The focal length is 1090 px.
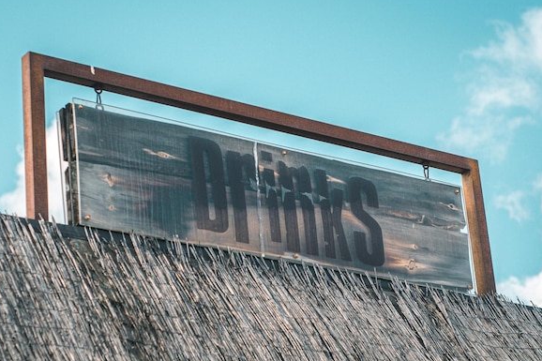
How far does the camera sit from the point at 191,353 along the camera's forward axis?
496 centimetres

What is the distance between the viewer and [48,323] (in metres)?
4.61

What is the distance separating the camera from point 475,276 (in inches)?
298

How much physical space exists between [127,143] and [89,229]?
25.2 inches

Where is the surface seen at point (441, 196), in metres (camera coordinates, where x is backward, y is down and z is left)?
(-7.62, 0.11, -1.19)

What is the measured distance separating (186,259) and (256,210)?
31.4 inches

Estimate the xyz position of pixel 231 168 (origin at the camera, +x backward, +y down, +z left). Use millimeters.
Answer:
(-6390, -72, 234)

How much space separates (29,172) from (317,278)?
1.79m

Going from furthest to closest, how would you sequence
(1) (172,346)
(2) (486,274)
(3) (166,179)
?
1. (2) (486,274)
2. (3) (166,179)
3. (1) (172,346)

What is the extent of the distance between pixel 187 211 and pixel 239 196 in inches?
16.8

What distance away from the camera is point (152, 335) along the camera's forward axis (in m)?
4.95

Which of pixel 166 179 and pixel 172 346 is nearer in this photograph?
pixel 172 346

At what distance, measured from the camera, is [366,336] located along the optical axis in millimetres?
5968

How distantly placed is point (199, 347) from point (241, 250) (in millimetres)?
1174

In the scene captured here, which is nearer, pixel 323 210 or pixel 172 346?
pixel 172 346

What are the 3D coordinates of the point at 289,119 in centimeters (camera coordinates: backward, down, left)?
(-680, -38, -11)

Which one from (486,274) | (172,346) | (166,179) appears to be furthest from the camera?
(486,274)

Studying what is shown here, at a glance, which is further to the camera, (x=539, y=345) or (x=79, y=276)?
(x=539, y=345)

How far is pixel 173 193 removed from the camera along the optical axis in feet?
19.8

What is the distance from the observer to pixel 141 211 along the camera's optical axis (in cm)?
583

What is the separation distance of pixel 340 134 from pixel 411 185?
0.71m

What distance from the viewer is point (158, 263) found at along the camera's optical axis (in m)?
5.55

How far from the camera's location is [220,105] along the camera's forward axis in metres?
6.48
